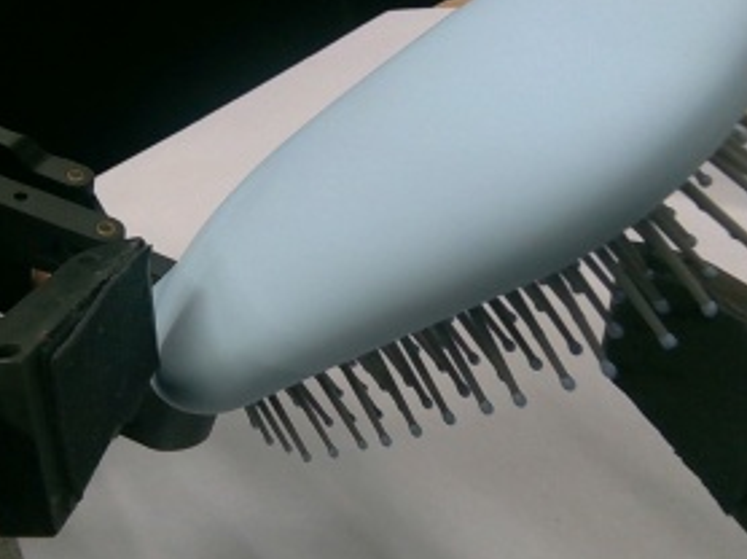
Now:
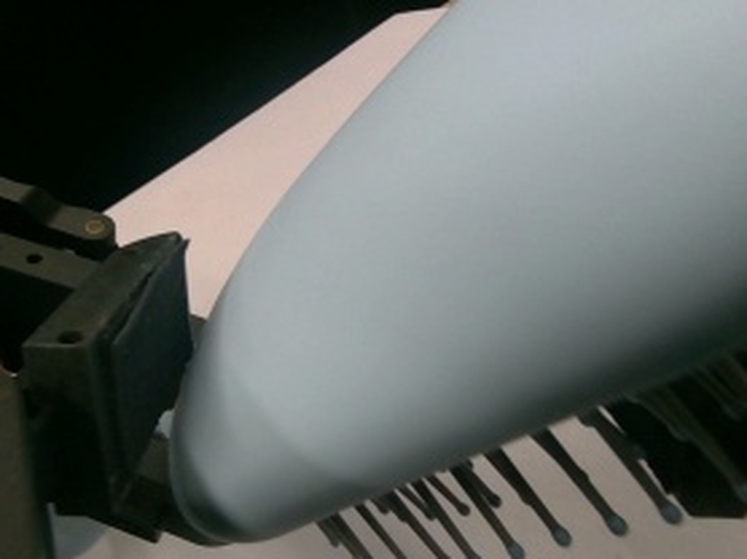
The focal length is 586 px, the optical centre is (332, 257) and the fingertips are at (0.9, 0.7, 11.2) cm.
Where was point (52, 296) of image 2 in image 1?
[33, 235]
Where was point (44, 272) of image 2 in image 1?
[28, 209]
